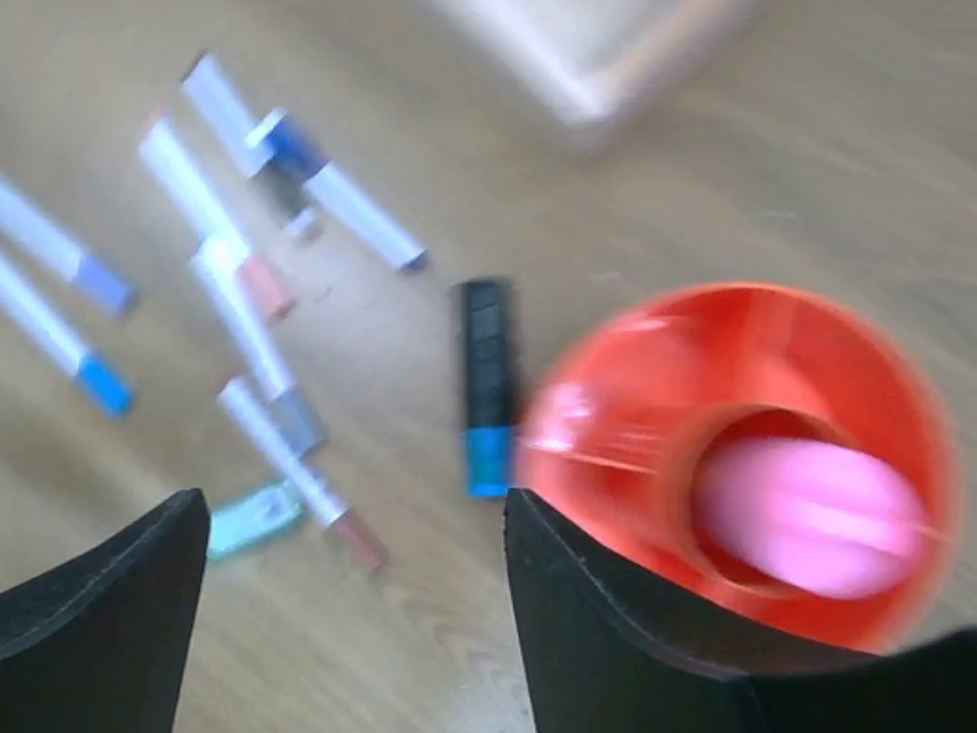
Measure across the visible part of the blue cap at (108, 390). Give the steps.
Physical size: about 3.5 cm
Endpoints: (82, 362), (128, 411)
Size in the image = sqrt((128 - 82)^2 + (411 - 362)^2) = 67 px
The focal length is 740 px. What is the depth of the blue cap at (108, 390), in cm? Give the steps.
Distance = focal length * physical size / size in the image = 740 * 3.5 / 67 = 38.7 cm
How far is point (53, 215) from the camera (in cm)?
39.3
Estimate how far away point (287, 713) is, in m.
0.366
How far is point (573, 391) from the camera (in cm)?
27.0
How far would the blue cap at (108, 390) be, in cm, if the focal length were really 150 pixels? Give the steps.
Distance = focal length * physical size / size in the image = 150 * 3.5 / 67 = 7.8 cm
